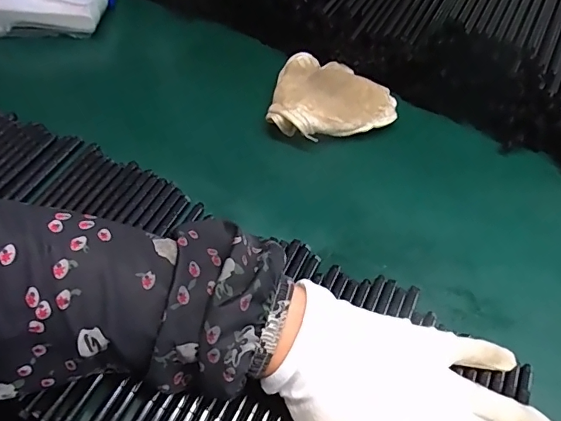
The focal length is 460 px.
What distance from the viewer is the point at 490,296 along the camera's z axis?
12.78 inches

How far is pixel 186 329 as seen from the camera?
0.224 m

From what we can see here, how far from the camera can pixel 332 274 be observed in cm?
32.1

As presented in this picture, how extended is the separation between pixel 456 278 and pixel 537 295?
58mm

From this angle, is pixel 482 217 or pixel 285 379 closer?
pixel 285 379

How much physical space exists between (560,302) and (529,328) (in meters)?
0.034

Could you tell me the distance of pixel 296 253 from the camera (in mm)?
328

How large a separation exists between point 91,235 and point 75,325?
43mm

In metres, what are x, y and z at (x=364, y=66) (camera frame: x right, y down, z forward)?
(0.081, -0.139, 0.442)

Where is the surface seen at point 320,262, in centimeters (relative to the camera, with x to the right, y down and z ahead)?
(2.9, 3.7, 32.8)

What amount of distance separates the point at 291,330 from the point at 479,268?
173 millimetres

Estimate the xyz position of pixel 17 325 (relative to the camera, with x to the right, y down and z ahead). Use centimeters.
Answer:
(-12.0, 5.2, 21.0)

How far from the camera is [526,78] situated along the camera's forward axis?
1.228ft

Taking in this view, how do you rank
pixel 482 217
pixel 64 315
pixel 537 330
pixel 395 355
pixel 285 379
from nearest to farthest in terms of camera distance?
pixel 64 315, pixel 285 379, pixel 395 355, pixel 537 330, pixel 482 217

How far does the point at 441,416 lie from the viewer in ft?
0.834

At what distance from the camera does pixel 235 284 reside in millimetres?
236

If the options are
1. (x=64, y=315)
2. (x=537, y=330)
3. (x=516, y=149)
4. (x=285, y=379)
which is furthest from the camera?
(x=516, y=149)

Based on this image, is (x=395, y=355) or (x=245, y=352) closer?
(x=245, y=352)

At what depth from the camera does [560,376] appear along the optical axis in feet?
0.963

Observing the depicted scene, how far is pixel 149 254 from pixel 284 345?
0.272 ft

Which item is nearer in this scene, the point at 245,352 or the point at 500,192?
the point at 245,352

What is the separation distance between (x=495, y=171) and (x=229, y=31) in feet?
0.964

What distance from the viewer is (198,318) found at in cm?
22.6
